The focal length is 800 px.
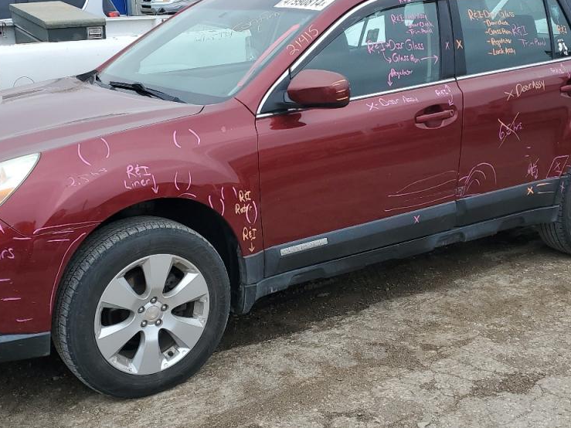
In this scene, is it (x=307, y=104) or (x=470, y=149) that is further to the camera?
(x=470, y=149)

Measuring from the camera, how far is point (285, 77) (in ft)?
12.1

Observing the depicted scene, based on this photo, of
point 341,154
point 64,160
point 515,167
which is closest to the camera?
point 64,160

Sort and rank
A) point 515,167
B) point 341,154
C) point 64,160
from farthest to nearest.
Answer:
point 515,167
point 341,154
point 64,160

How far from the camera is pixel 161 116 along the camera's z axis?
3.50 m

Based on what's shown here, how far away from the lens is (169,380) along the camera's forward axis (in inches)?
136

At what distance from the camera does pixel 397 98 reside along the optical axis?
13.3 feet

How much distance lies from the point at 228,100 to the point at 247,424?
4.66 ft

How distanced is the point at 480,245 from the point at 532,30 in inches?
59.7

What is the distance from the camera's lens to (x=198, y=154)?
11.3 feet

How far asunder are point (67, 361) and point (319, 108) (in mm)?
1580

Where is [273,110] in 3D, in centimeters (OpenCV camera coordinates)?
(-6, -47, 365)

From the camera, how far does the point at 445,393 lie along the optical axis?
3.52m

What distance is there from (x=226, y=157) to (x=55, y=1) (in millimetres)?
6773

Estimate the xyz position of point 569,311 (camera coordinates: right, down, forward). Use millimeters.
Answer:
(1521, 523, 4381)

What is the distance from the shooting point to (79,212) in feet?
10.2

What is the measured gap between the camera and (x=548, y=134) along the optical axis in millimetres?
4633

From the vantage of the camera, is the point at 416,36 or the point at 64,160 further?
the point at 416,36

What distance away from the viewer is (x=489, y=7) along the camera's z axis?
14.7 ft

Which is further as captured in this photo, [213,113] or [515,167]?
[515,167]

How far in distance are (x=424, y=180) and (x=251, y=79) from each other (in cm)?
108

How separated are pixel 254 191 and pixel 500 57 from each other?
1772 millimetres

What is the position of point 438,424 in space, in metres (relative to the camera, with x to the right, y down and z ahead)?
(0.62, 0.85, 3.28)
